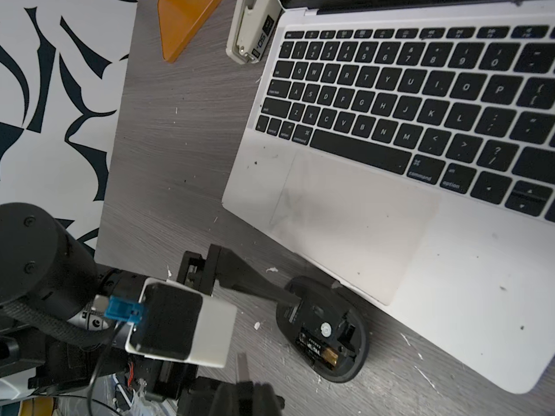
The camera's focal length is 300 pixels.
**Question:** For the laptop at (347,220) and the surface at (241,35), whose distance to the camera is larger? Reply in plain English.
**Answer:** The surface at (241,35) lies farther out.

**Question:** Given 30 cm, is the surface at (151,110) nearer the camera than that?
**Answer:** No.

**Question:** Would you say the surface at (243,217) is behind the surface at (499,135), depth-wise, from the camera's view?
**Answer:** Yes.

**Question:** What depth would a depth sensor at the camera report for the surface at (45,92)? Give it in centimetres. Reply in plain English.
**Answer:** About 57.9 cm from the camera.

